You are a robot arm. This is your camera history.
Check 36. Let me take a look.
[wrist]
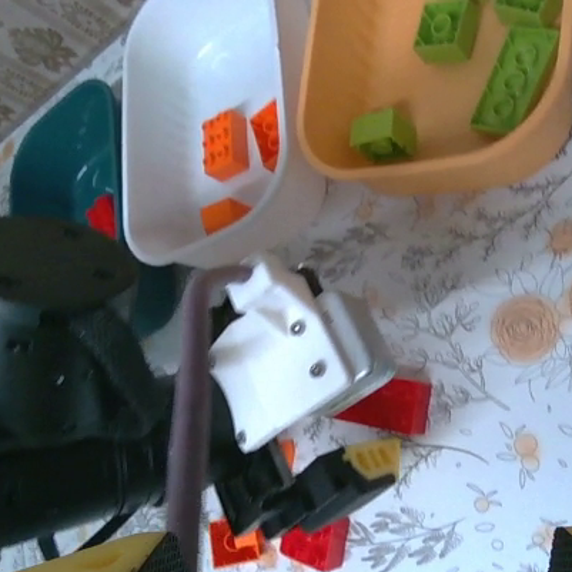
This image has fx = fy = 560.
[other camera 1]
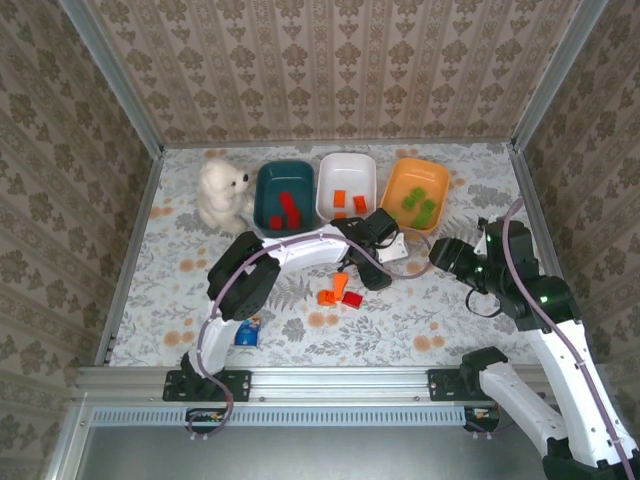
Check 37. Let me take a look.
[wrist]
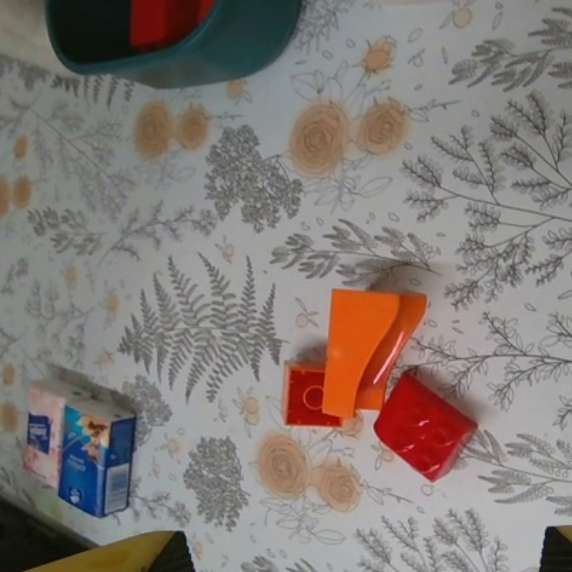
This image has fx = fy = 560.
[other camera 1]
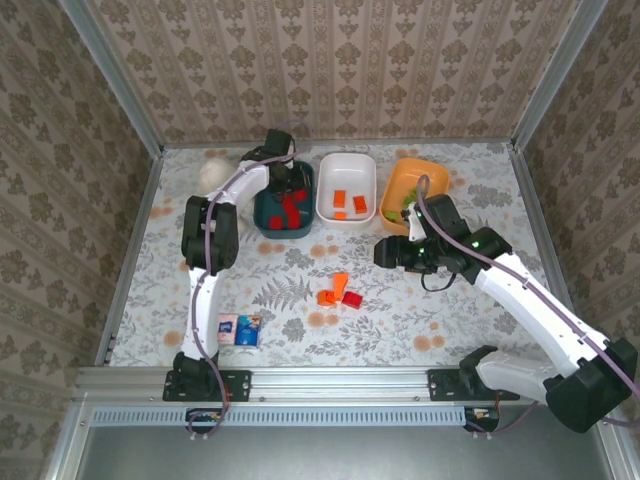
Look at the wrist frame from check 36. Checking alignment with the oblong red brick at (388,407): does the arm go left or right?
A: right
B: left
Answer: A
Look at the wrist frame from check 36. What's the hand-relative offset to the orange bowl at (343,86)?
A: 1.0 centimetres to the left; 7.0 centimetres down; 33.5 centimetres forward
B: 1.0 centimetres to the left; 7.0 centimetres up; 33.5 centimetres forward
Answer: B
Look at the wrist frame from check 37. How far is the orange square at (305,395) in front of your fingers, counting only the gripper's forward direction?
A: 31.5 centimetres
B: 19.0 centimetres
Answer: B
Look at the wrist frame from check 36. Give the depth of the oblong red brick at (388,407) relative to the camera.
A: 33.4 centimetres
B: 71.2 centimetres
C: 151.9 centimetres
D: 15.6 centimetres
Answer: A
